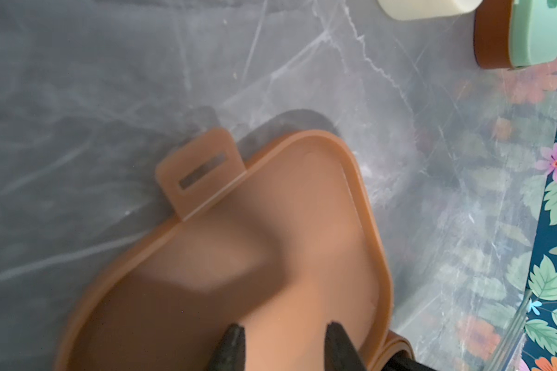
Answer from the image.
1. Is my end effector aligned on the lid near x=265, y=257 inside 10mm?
no
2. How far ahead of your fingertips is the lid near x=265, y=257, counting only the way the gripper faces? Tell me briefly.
The approach-axis offset between the TCP and the lid near x=265, y=257 is 0.013m.
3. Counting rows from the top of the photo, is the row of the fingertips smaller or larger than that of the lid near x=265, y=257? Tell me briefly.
The row number is larger for the fingertips.
